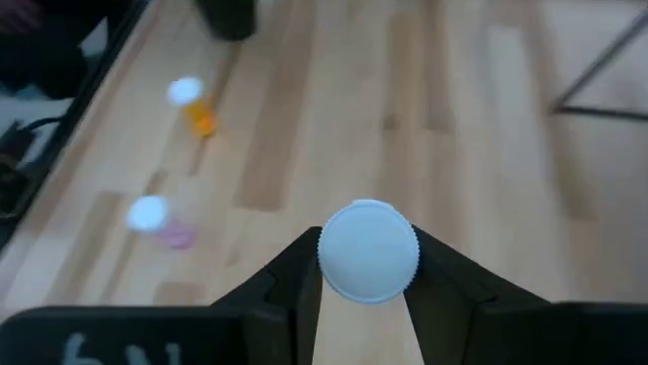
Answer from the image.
Q1. Tell me how far into the scene the point at (325, 218) sits, measured from the camera. Roughly is fine. Write numbers in words.
A1. thirty-one centimetres

Q2. How far from the camera would you say the point at (494, 261) is? Roughly is fine. Write numbers in words.
A2. twenty-nine centimetres

Q3. Is the point at (172, 186) located more distant from the camera compared to the point at (627, 50)?
A3. no

Q4. How far is the point at (248, 86) from me, looking through this camera? Roughly is fine. Write numbers in words.
A4. thirty-eight centimetres

Q5. For the log: distance between the point at (248, 86) and the point at (627, 50)? Roughly is fine. Write numbers in words.
A5. forty-eight centimetres

Q6. Work out how far the point at (618, 250) is from the camera's viewpoint. Roughly is fine. Write numbers in words.
A6. thirty centimetres

Q7. Distance between the point at (494, 261) and the point at (330, 132) please
Roughly is fine. Write numbers in words.
A7. twenty centimetres

Q8. Tell me the distance from the viewpoint to the point at (330, 132). Roughly is fine. Write numbers in words.
A8. thirty-five centimetres

